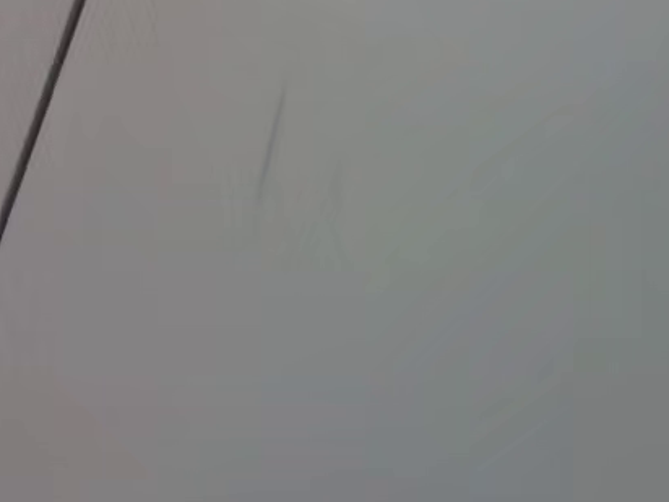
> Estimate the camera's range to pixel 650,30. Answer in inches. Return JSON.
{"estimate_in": 14.4}
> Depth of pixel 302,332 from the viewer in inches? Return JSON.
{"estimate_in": 14.2}
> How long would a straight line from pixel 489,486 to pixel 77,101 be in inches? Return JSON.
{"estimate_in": 8.4}
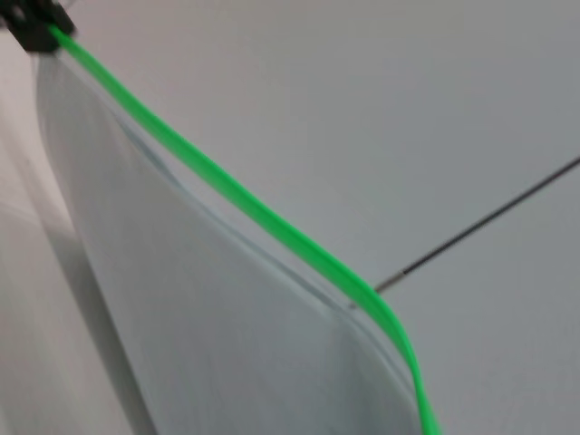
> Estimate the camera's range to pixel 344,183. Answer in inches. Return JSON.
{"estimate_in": 17.1}
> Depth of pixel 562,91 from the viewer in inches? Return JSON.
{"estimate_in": 15.4}
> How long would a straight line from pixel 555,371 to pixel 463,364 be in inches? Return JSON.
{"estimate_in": 2.2}
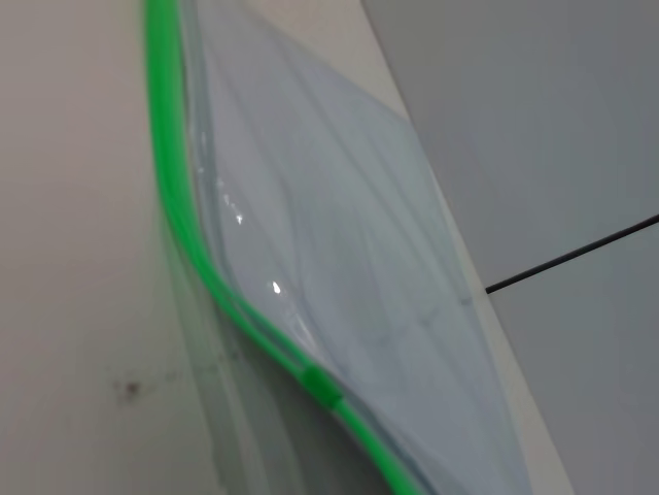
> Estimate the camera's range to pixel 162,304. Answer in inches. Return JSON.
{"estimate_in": 7.9}
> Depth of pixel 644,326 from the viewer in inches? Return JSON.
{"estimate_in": 15.3}
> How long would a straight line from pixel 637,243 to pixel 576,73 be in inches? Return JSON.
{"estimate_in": 4.6}
